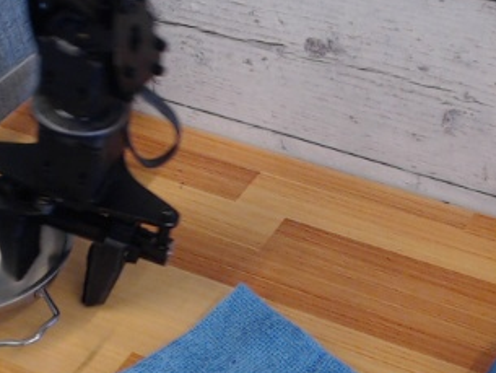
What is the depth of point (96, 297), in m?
0.487
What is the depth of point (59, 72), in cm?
39.8
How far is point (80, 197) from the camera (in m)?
0.444
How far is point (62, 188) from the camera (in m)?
0.442
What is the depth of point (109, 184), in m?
0.457
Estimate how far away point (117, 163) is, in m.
0.468
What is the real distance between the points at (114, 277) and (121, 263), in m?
0.011
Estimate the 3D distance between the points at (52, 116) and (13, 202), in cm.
6.2
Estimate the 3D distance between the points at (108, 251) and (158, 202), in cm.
3.3
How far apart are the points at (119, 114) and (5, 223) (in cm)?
8.5
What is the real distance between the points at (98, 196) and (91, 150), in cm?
3.3
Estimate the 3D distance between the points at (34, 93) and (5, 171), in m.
0.046
